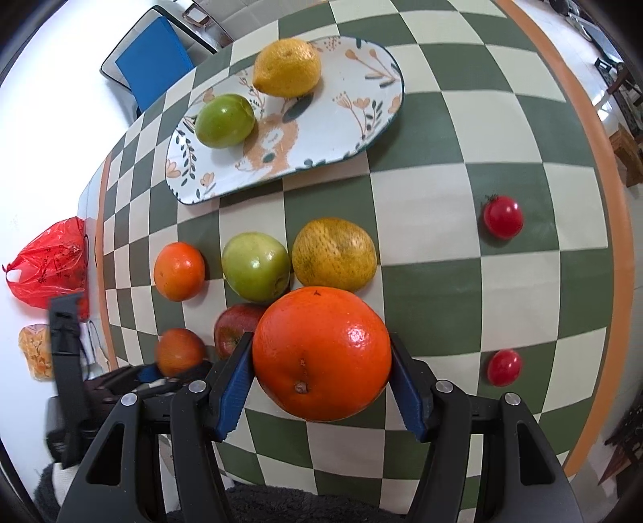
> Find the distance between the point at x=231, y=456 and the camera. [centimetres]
about 27.1 cm
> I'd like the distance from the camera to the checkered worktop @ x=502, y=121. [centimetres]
about 14.0 cm
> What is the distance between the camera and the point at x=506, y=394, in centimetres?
about 6.0 cm
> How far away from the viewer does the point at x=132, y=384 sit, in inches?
about 6.9 in
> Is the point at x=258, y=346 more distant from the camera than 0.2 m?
no
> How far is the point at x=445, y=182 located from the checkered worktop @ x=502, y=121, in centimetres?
about 9.0 cm
